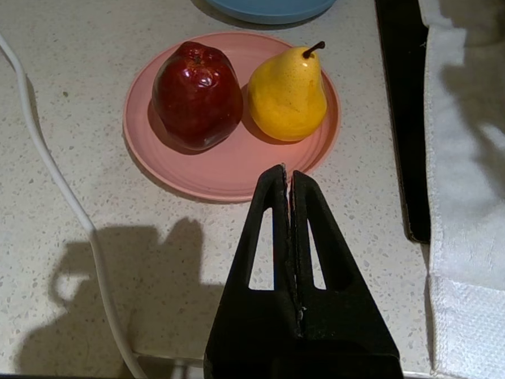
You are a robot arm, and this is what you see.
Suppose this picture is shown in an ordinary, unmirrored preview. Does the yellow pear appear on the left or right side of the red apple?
right
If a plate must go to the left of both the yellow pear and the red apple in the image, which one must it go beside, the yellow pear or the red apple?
the red apple
